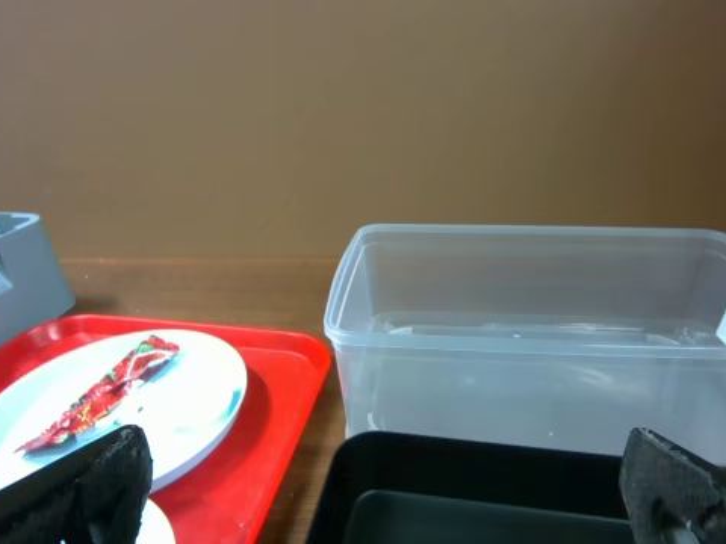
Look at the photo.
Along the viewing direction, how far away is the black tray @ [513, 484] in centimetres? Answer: Roughly 28.5 centimeters from the viewpoint.
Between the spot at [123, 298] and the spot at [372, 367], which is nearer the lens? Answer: The closer one is the spot at [372, 367].
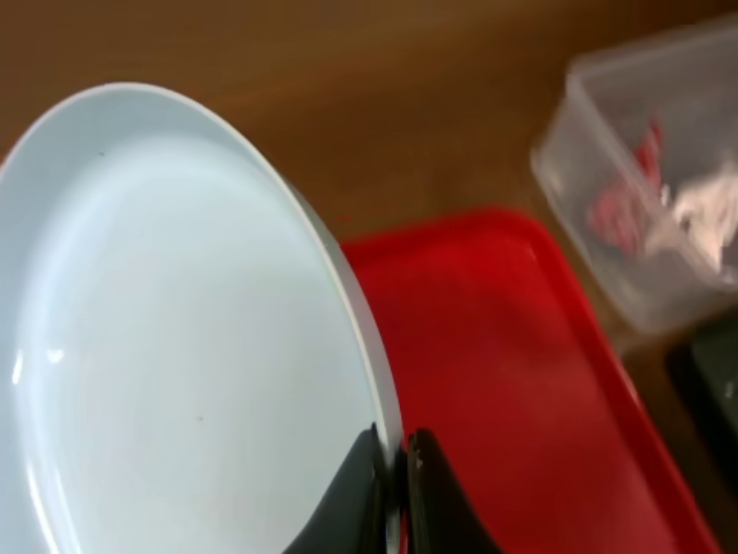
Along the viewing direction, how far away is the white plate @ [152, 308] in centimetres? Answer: Roughly 16.9 centimeters from the viewpoint.
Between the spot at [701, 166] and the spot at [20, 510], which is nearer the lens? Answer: The closer one is the spot at [20, 510].
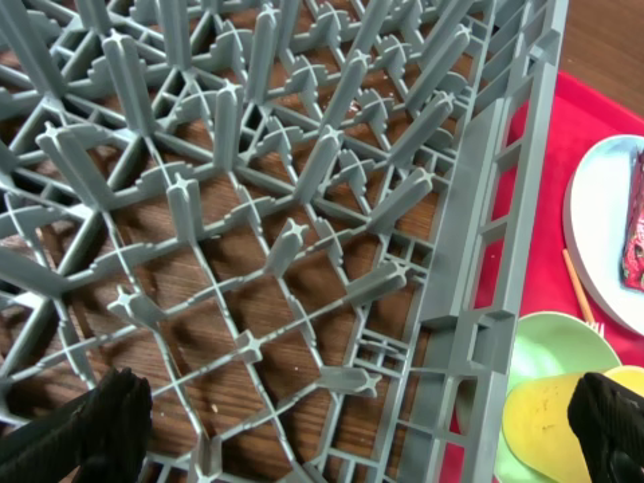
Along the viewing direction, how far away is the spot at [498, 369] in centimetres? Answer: Roughly 19.7 centimeters from the viewpoint.
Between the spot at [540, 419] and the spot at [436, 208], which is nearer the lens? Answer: The closer one is the spot at [540, 419].
